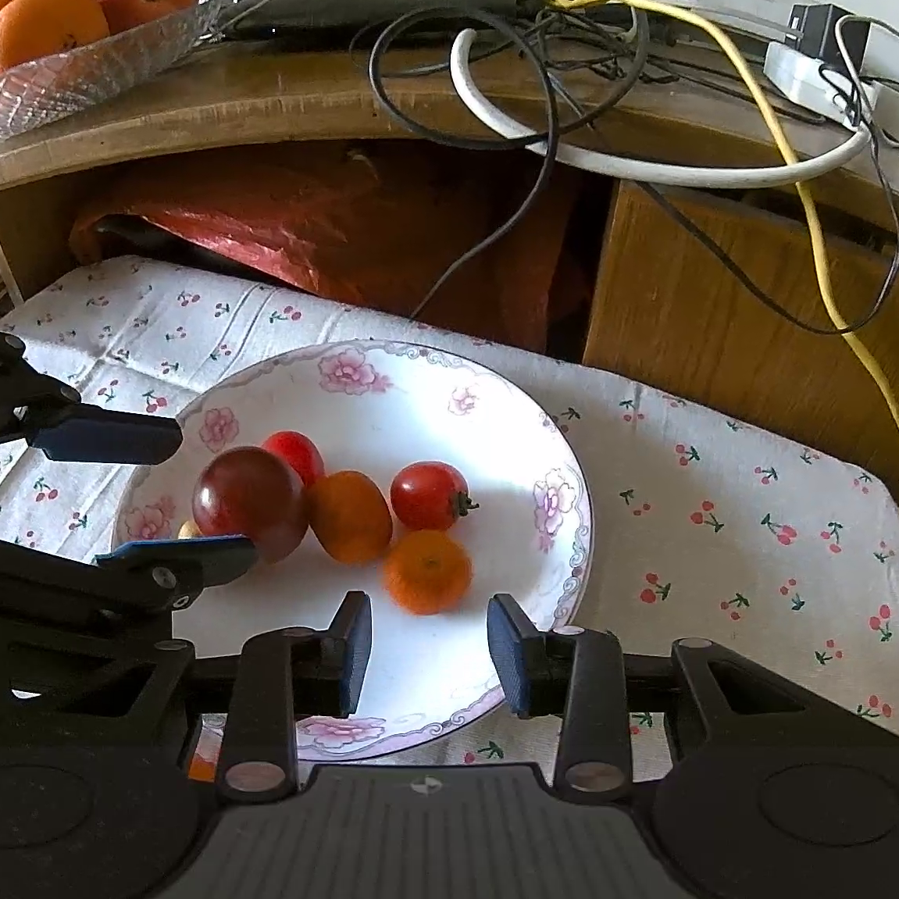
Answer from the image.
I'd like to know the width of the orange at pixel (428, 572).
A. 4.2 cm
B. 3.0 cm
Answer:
B
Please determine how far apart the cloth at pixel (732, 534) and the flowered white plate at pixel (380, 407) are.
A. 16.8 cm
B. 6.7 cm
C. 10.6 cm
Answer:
A
